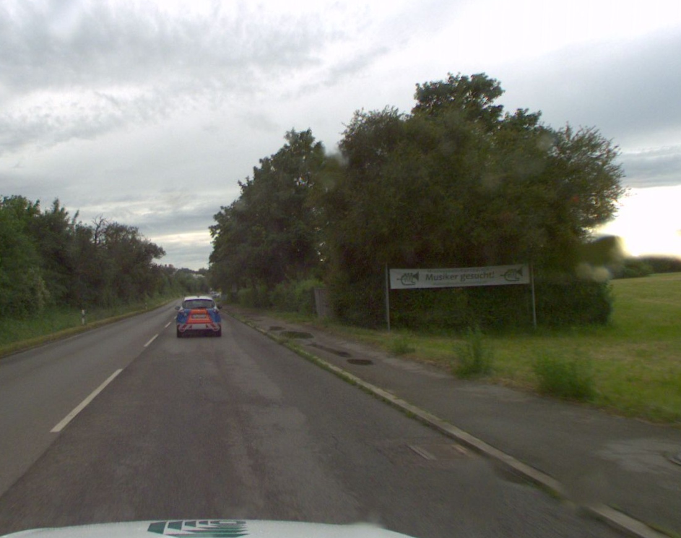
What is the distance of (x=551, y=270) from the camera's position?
22126 mm

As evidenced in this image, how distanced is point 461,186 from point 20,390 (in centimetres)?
1576

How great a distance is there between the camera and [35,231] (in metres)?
44.0

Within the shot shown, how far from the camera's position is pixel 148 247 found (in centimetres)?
6812

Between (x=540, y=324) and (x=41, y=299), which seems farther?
(x=41, y=299)

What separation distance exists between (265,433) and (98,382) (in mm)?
5125

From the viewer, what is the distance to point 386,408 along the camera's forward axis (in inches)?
336

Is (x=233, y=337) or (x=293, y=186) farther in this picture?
(x=293, y=186)

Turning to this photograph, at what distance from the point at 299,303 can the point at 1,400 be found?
2822 centimetres

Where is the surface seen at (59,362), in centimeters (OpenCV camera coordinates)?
(-741, 243, 1453)

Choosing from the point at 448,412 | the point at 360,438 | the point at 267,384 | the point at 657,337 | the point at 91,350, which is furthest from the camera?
the point at 657,337

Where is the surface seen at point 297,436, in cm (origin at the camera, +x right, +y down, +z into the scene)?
(-51, 181, 660)

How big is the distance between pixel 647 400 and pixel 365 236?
1415 centimetres

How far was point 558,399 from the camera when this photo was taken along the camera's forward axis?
28.1ft

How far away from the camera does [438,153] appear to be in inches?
847

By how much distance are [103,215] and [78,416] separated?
138 feet

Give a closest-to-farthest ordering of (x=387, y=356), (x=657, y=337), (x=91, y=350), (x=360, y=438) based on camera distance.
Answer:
(x=360, y=438) < (x=387, y=356) < (x=91, y=350) < (x=657, y=337)

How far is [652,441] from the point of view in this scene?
6.44 m

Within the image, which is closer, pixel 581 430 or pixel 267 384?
pixel 581 430

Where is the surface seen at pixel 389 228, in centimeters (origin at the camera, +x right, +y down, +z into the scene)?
(135, -130, 2088)

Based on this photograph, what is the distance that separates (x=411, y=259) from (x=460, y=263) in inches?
227

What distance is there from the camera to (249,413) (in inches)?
311

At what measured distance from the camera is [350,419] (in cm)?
777
